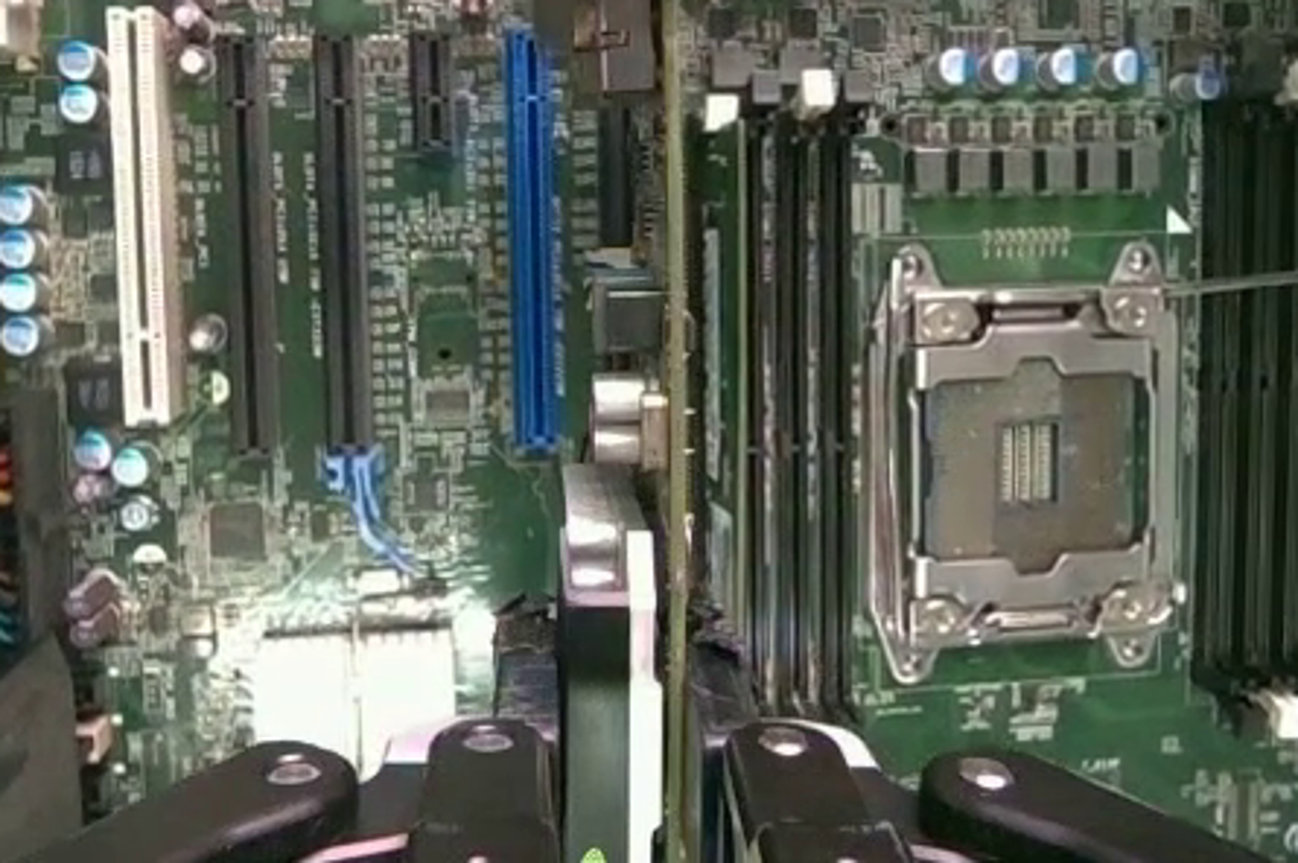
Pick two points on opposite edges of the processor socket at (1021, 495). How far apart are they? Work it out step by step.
Physical size ≈ 8.2 cm
Endpoints: (1019, 291), (1024, 641)
Size in the image = √((1024 - 1019)² + (641 - 291)²) = 350 px
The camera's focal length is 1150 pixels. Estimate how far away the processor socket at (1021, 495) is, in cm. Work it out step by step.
Depth = focal length × physical size / size in the image = 1150 × 8.2 / 350 = 26.9 cm
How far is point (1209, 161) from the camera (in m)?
0.267
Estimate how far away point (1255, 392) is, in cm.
27.0
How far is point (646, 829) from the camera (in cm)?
13.3
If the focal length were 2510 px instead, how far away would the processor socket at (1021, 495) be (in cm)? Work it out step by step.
Depth = focal length × physical size / size in the image = 2510 × 8.2 / 350 = 58.8 cm
